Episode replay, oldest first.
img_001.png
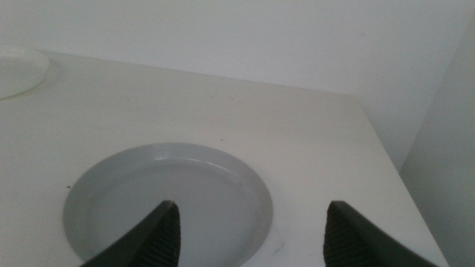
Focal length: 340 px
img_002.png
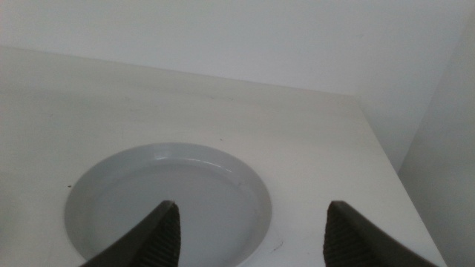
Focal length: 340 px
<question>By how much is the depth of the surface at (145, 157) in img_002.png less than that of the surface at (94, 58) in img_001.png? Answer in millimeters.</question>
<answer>240</answer>
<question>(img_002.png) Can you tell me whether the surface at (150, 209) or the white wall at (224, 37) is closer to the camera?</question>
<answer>surface at (150, 209)</answer>
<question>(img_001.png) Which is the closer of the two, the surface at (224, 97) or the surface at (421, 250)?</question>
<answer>surface at (421, 250)</answer>
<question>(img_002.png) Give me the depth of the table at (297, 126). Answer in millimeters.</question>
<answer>509</answer>
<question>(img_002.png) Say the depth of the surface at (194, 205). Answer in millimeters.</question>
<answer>334</answer>
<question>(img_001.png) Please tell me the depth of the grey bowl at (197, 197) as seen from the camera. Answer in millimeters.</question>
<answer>345</answer>
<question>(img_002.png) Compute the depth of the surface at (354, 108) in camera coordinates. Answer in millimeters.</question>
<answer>595</answer>
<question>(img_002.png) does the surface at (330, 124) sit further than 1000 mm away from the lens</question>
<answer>Nope</answer>
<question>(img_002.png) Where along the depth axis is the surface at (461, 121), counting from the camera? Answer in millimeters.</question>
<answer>548</answer>
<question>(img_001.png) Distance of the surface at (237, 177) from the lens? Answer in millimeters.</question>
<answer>374</answer>
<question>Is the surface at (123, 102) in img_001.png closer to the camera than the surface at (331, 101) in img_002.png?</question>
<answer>Yep</answer>
